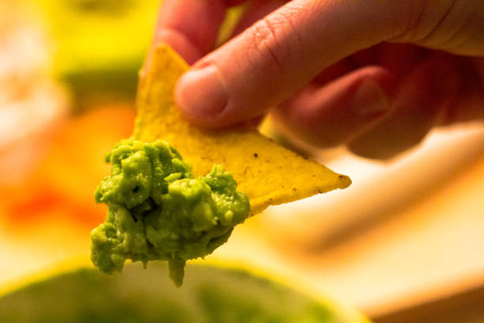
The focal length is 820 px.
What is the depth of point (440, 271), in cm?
30.8
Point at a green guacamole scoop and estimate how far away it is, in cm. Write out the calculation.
Position in the image: (162, 208)
Edges: (91, 232), (247, 202)
Apparent size = sqrt((247 - 91)^2 + (232 - 202)^2) = 159 px
Physical size ≈ 3.7 cm
Distance = focal length * physical size / apparent size = 820 * 3.7 / 159 = 19.1 cm
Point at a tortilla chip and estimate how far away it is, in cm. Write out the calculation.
Position in the image: (226, 146)
Edges: (139, 91), (343, 188)
Apparent size = sqrt((343 - 139)^2 + (188 - 91)^2) = 226 px
Physical size ≈ 6.1 cm
Distance = focal length * physical size / apparent size = 820 * 6.1 / 226 = 22.1 cm
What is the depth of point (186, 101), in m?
0.23
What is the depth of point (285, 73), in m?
0.21
